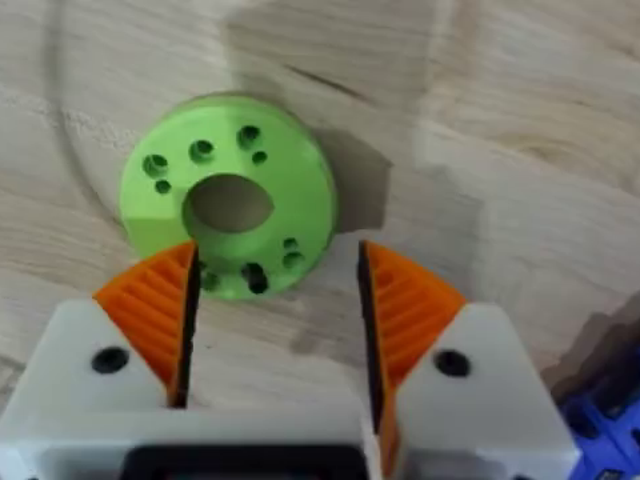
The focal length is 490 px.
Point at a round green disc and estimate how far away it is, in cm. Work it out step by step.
Pixel: (228, 135)
Edge pixels: (140, 141), (325, 247)
Apparent size = sqrt((325 - 140)**2 + (247 - 141)**2) = 213 px
True size ~ 8.5 cm
Depth = focal length * true size / apparent size = 490 * 8.5 / 213 = 19.6 cm
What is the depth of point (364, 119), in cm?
19.7
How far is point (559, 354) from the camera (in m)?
0.257
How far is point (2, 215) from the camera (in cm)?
22.3
